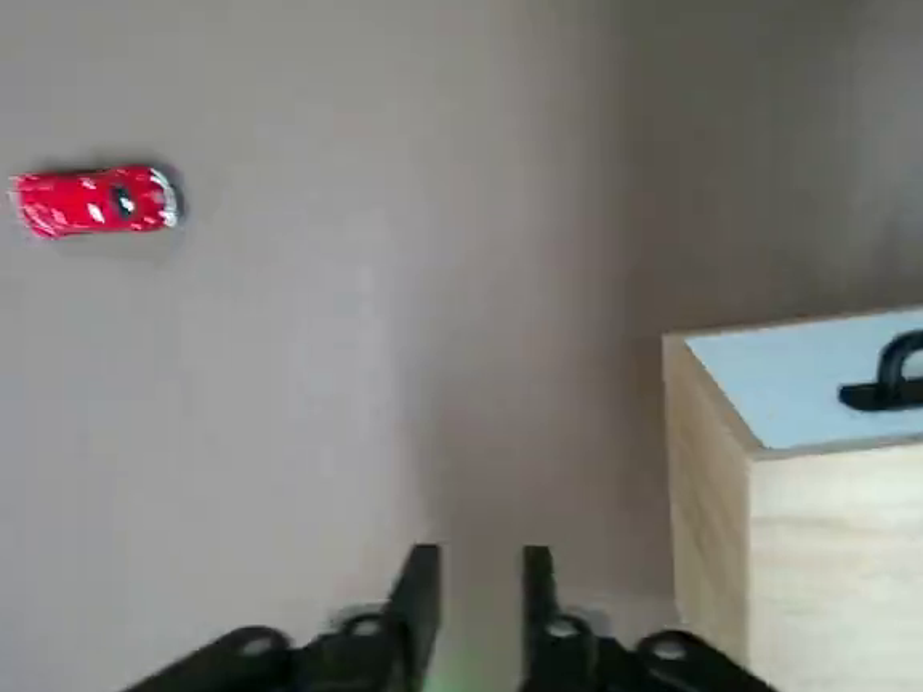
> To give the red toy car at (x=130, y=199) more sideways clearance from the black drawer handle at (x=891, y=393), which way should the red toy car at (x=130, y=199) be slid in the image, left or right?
left
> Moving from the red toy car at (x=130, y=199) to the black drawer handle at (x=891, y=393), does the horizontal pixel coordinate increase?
yes
